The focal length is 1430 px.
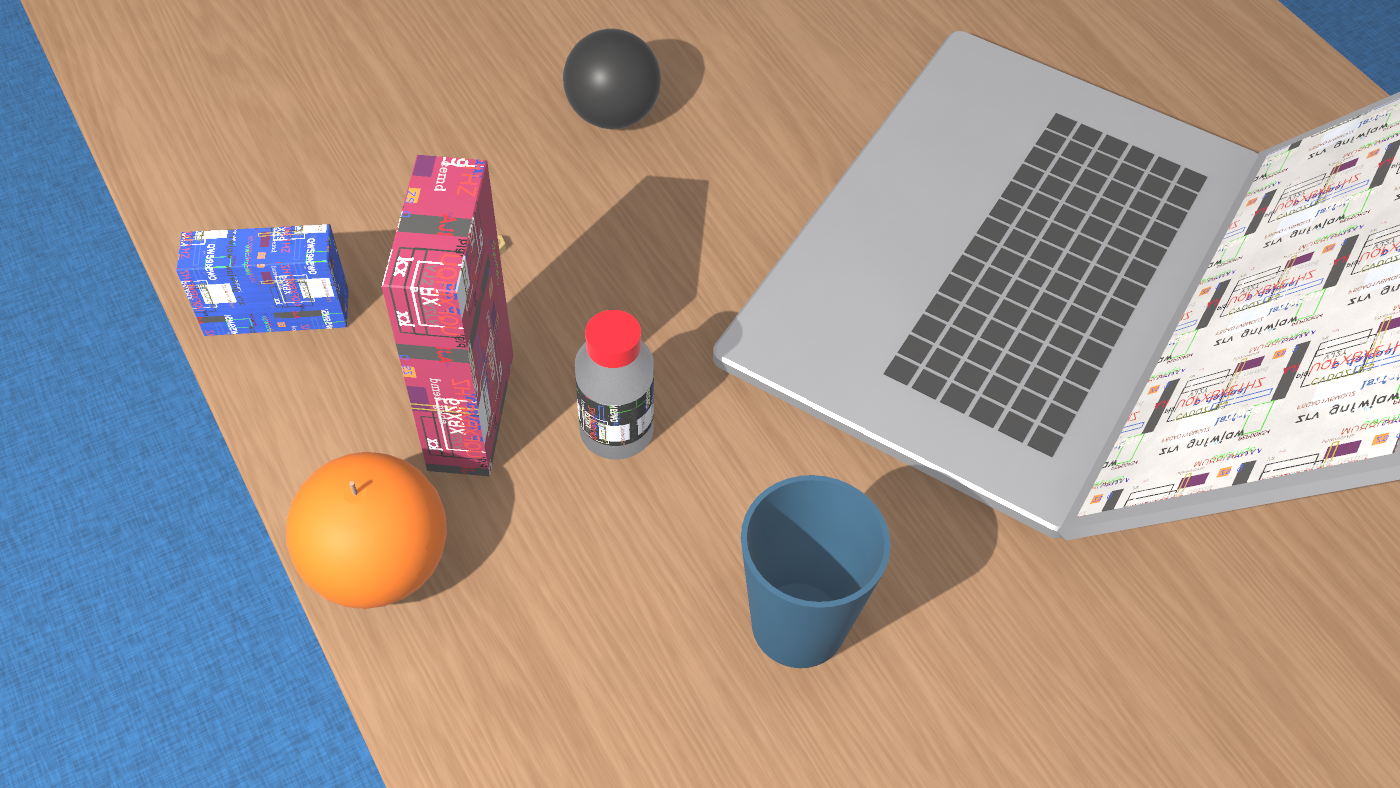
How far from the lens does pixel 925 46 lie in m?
1.05

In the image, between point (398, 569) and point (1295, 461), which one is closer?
point (1295, 461)

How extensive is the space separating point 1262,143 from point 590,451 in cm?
52.9

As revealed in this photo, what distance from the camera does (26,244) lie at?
6.769 ft

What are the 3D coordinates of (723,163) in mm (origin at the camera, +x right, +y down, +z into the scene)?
(16, -157, 975)

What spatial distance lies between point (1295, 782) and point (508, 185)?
596 mm

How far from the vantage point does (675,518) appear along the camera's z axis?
81.8 cm

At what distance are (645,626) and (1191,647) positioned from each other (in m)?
0.30

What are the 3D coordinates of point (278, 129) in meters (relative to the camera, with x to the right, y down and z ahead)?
(-0.290, -0.182, 0.981)

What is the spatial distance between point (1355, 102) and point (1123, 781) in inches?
22.11

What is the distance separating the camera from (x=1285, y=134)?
100.7 cm

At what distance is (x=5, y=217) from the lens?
2.09m

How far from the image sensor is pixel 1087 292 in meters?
0.90

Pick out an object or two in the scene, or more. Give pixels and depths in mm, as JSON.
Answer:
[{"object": "box", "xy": [451, 313], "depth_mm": 702}, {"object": "ball", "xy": [612, 78], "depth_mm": 938}]

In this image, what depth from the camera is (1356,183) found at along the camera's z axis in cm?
84.6

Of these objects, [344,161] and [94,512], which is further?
[94,512]

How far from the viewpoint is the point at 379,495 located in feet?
2.41

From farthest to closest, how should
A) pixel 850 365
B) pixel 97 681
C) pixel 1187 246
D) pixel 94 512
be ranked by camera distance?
pixel 94 512 > pixel 97 681 > pixel 1187 246 > pixel 850 365
